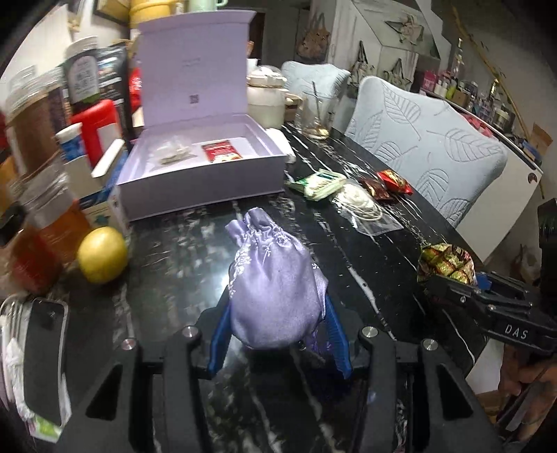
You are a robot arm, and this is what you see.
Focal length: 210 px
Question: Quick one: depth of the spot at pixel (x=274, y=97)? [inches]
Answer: 15 inches

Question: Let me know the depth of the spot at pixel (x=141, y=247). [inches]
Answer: 8 inches

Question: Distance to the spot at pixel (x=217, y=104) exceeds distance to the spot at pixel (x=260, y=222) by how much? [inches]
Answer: 9 inches

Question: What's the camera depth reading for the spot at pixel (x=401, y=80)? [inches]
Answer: 65 inches

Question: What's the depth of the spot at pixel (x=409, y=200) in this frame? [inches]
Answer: 13 inches

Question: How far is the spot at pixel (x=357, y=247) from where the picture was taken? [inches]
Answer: 9 inches

